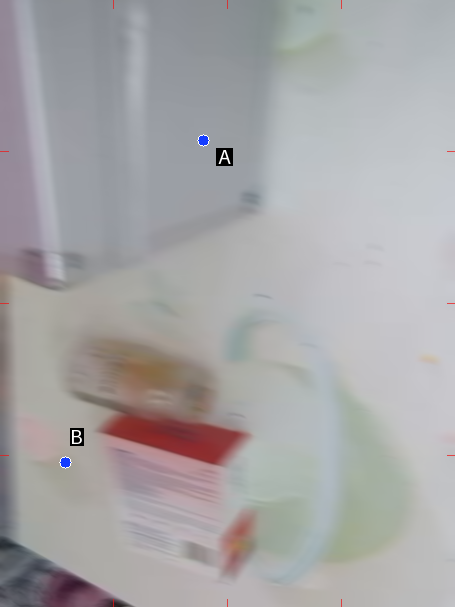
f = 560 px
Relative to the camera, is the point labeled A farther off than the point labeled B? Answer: no
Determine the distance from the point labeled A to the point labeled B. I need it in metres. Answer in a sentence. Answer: The distance of the point labeled A from the point labeled B is about 0.390 m.
